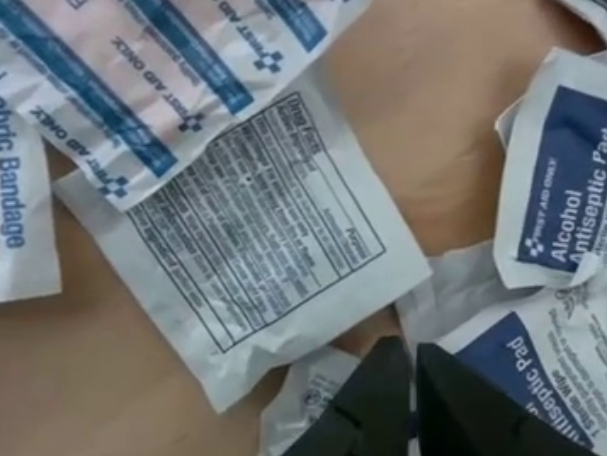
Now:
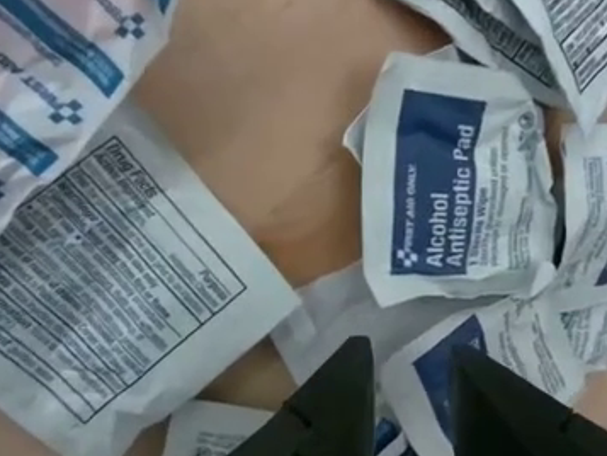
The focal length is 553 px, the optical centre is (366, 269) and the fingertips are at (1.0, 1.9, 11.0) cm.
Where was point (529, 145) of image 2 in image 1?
out of view
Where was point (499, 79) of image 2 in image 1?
out of view
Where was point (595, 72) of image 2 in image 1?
out of view
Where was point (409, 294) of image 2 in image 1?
[530, 282]
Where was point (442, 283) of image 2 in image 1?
[559, 278]
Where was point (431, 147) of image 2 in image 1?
[573, 144]
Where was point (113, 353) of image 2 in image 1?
[259, 290]
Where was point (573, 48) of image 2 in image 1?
out of view
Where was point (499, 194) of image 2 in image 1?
out of view
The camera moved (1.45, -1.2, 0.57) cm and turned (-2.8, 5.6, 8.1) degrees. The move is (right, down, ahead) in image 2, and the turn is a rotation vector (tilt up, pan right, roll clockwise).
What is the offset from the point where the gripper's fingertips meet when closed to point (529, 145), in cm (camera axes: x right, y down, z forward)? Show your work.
In image 1: out of view, so can't triangulate
Depth by eye ≈ 12.3 cm
Right of the camera = (x - centre x) × depth / focal length = (529 - 366) × 12.3 / 553 = 3.6 cm
Down from the camera = (y - centre y) × depth / focal length = (145 - 269) × 12.3 / 553 = -2.8 cm
From the fingertips = (right, down, depth) - fingertips = (3.6, -2.8, 12.3) - (1.0, 1.9, 11.0) = (2.6, -4.7, 1.3) cm
Would the fingertips close on that exact spot? no
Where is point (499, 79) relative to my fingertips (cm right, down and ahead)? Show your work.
In image 1: out of view, so can't triangulate
Depth by eye ≈ 11.4 cm
Right of the camera = (x - centre x) × depth / focal length = (499 - 366) × 11.4 / 553 = 2.7 cm
Down from the camera = (y - centre y) × depth / focal length = (79 - 269) × 11.4 / 553 = -3.9 cm
From the fingertips = (right, down, depth) - fingertips = (2.7, -3.9, 11.4) - (1.0, 1.9, 11.0) = (1.7, -5.8, 0.4) cm
Would the fingertips close on that exact spot? no
